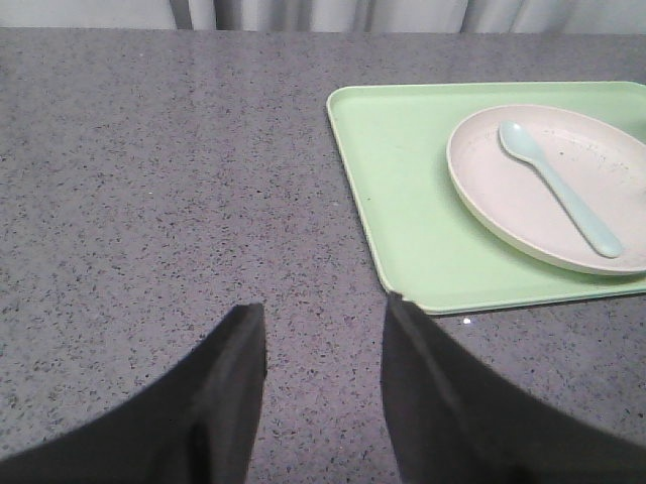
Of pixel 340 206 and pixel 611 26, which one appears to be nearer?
pixel 340 206

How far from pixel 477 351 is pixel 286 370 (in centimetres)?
12.4

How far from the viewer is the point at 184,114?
46.4cm

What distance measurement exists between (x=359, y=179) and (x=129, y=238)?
0.188m

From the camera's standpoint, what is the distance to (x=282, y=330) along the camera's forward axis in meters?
0.317

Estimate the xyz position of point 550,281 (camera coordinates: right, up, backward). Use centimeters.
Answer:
(16.5, -4.5, -36.3)

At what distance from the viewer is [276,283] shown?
341mm

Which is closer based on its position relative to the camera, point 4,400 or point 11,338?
point 4,400

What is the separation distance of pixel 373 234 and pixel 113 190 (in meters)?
0.206

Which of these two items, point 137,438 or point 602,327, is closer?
point 137,438

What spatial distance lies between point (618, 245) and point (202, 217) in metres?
0.317

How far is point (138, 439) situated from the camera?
0.211 ft

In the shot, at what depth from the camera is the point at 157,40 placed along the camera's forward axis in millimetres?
552

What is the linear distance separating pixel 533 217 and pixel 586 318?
3.59 inches

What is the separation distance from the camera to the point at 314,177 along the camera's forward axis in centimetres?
42.1

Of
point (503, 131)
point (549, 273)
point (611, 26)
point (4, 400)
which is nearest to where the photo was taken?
point (4, 400)

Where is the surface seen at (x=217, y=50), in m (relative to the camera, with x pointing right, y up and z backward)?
(-0.117, 0.186, -0.549)

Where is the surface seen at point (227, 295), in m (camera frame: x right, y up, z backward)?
(-0.064, -0.051, -0.331)

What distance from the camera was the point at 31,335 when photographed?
11.79 inches

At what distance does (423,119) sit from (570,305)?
22.5 cm

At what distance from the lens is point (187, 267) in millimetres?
344

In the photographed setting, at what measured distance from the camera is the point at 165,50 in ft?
1.767

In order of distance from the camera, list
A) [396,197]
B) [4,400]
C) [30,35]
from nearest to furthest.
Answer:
[4,400] → [396,197] → [30,35]
